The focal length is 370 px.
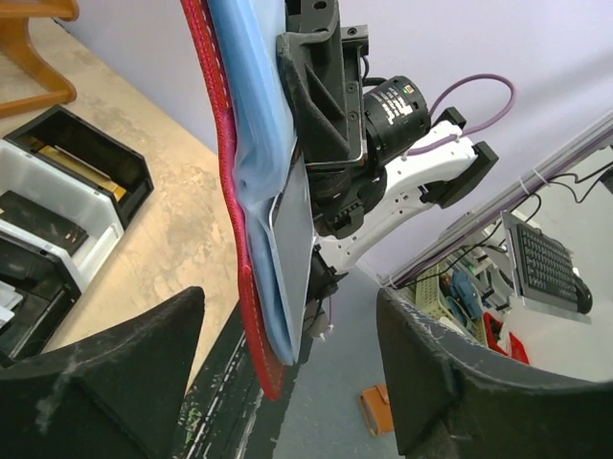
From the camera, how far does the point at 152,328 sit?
0.098 m

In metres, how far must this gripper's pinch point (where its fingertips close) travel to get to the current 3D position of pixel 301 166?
0.065

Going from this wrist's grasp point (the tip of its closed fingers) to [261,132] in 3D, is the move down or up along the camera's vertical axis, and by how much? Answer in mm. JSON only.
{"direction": "up", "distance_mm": 49}

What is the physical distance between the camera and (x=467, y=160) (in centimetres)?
46.1

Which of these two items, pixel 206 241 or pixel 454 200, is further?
pixel 206 241

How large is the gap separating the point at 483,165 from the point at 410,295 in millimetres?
634

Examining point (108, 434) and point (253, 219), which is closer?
point (108, 434)

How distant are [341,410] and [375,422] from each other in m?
0.070

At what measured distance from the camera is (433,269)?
1035mm

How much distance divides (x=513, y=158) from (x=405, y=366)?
815 millimetres

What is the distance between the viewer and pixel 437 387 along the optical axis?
0.266 ft

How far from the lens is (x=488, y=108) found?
2.433 ft

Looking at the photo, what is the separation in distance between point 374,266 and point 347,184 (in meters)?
0.724

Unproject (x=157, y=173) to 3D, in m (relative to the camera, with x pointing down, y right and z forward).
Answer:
(-0.115, -0.298, 0.720)

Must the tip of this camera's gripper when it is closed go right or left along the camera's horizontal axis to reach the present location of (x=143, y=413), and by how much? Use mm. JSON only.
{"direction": "left", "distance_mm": 34}

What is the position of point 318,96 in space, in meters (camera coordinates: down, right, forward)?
(-0.065, 0.003, 0.178)

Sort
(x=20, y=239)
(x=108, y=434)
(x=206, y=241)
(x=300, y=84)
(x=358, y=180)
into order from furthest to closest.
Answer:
(x=206, y=241) → (x=20, y=239) → (x=358, y=180) → (x=300, y=84) → (x=108, y=434)

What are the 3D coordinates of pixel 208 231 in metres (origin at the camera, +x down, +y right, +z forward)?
(-0.002, -0.197, 0.714)

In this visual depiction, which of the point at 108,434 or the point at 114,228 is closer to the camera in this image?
the point at 108,434

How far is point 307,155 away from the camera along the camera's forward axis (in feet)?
0.614

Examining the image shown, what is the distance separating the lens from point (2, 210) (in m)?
0.475

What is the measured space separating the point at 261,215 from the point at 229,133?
0.024m

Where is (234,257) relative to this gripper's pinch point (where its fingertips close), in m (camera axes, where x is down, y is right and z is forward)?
(0.023, -0.140, 0.569)

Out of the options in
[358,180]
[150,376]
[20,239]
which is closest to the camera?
[150,376]

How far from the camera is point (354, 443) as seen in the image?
2.051 ft

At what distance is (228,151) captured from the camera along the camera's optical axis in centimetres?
9.4

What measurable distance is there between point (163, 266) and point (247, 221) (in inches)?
21.52
